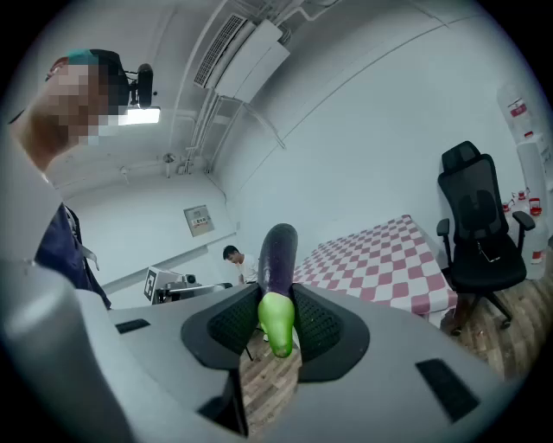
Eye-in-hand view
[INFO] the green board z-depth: Not in view.
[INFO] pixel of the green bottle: No green bottle visible.
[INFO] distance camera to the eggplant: 0.4 ft.
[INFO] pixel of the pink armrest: No pink armrest in view.
